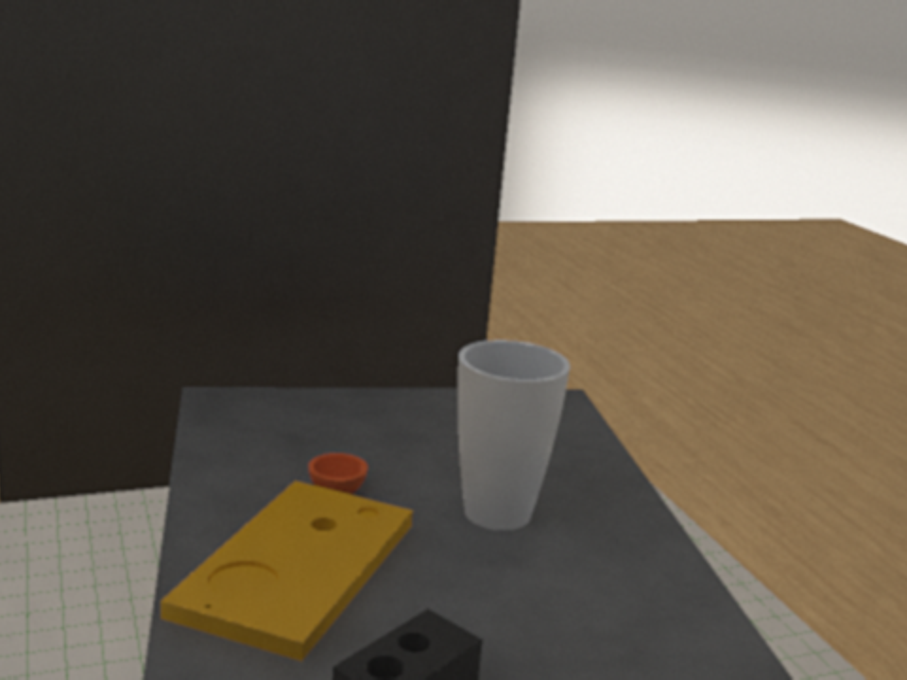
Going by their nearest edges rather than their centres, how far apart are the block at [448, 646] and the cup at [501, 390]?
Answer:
6.7 inches
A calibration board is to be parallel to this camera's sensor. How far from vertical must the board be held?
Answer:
20 deg
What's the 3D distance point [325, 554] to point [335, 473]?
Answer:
6.1 inches
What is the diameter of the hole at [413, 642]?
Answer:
0.9 inches
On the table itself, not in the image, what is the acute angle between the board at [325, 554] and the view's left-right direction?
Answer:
70 deg
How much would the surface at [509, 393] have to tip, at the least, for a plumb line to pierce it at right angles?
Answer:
88 deg
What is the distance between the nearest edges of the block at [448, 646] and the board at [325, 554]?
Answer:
1.9 inches
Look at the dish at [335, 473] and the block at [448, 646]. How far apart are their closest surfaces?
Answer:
8.4 inches
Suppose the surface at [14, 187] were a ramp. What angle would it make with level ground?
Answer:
90 deg
